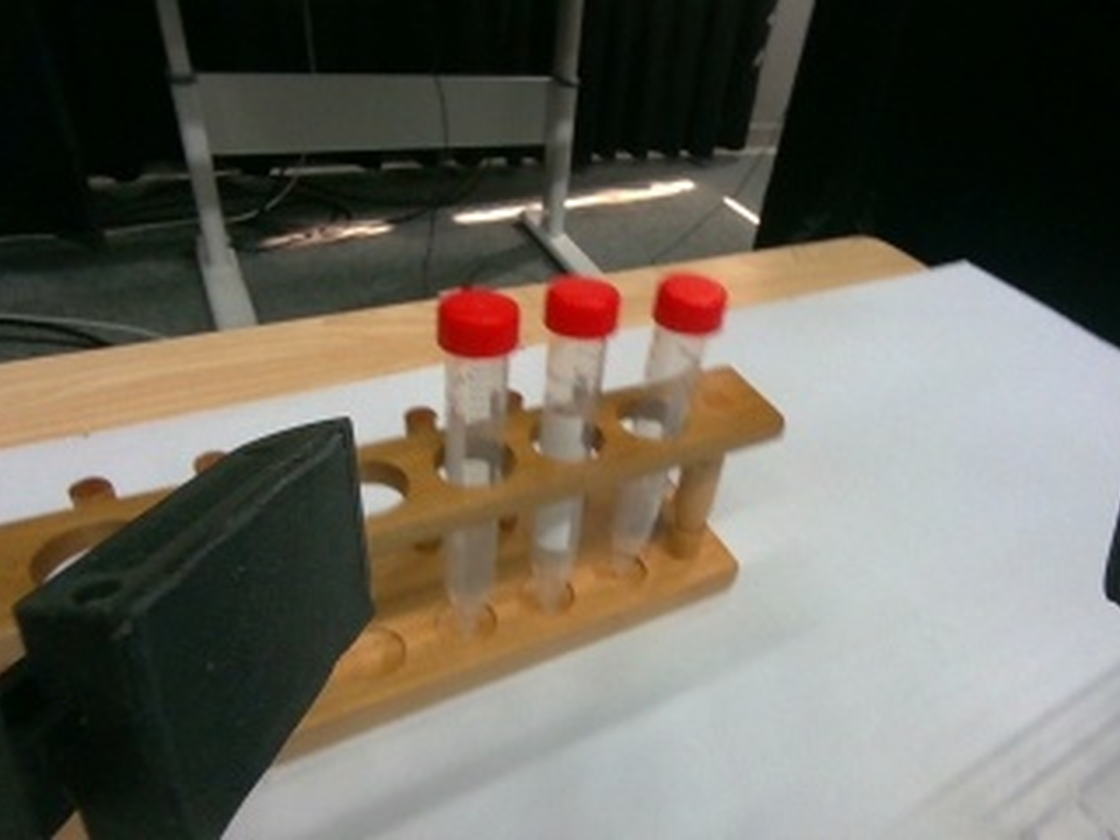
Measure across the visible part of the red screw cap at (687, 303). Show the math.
Real span ≈ 1.8 cm
Opposite edges: (660, 296), (721, 312)
Apparent span = √((721 − 660)² + (312 − 296)²) = 63 px
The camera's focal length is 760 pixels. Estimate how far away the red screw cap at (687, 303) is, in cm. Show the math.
Distance = focal length × real span / apparent span = 760 × 1.8 / 63 = 21.7 cm
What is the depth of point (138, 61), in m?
1.666
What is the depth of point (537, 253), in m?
1.858
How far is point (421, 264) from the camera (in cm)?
173.6
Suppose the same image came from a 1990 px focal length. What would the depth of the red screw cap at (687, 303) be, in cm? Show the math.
Distance = focal length × real span / apparent span = 1990 × 1.8 / 63 = 56.9 cm
